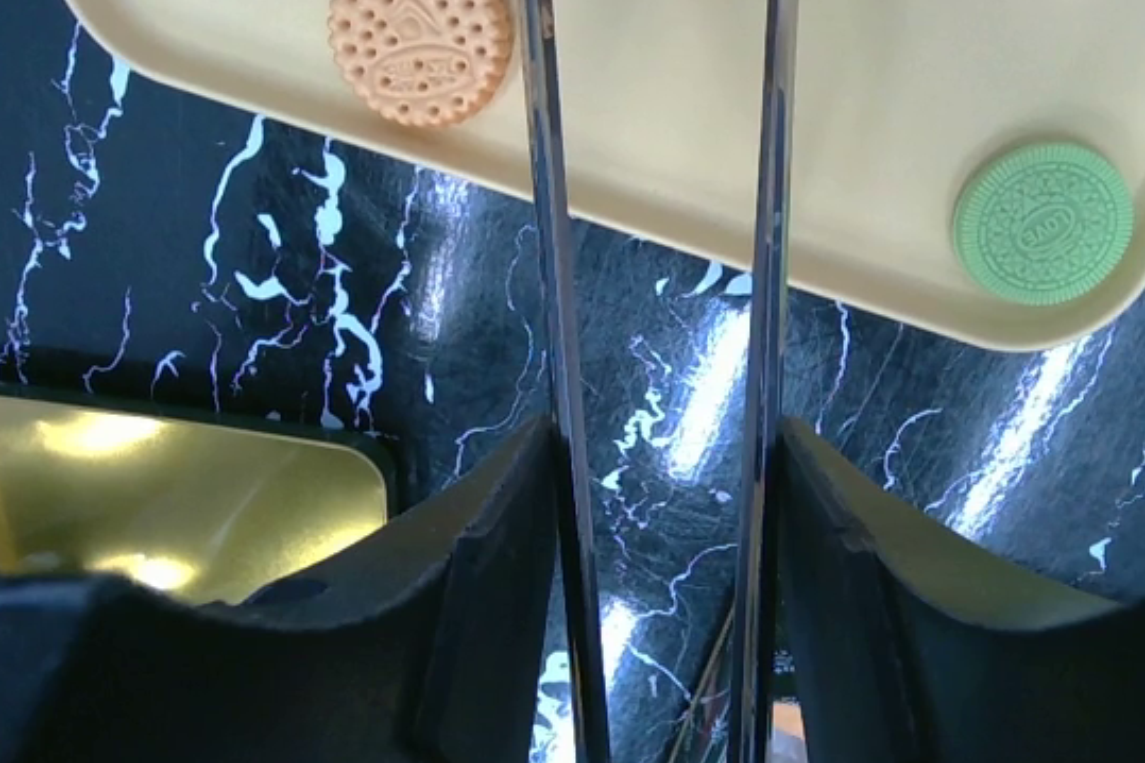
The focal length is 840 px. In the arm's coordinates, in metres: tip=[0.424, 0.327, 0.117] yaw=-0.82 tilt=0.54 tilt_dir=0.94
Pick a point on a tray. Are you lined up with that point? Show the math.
Tray: at (1116, 7)
Spot straight below the gripper: (707, 273)
Gap right in the picture ~ 0.103 m
Gap up in the picture ~ 0.072 m
Picture right, in the arm's axes = (cos(yaw), sin(yaw)) = (cos(-0.82), sin(-0.82)) = (0.682, -0.731)
Picture up, in the arm's axes = (-sin(yaw), cos(yaw)) = (0.731, 0.682)
Move = gap right * picture right + gap up * picture up = 0.103 * (0.682, -0.731) + 0.072 * (0.731, 0.682) = (0.123, -0.026) m
Goal = tip + move = (0.424, 0.327) + (0.123, -0.026) = (0.547, 0.301) m
Distance to move = sqrt(0.123**2 + (-0.026)**2) = 0.126 m
Lined up (within 0.02 m)? 0.126 >= 0.02, so no
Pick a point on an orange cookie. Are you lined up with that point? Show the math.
Orange cookie: at (421, 28)
Spot straight below the gripper: (707, 273)
Gap right in the picture ~ -0.072 m
Gap up in the picture ~ 0.069 m
Picture right, in the arm's axes = (cos(yaw), sin(yaw)) = (cos(-0.82), sin(-0.82)) = (0.682, -0.731)
Picture up, in the arm's axes = (-sin(yaw), cos(yaw)) = (0.731, 0.682)
Move = gap right * picture right + gap up * picture up = -0.072 * (0.682, -0.731) + 0.069 * (0.731, 0.682) = (0.001, 0.100) m
Goal = tip + move = (0.424, 0.327) + (0.001, 0.100) = (0.425, 0.427) m
Distance to move = sqrt(0.001**2 + 0.100**2) = 0.100 m
Lined up (within 0.02 m)? 0.100 >= 0.02, so no
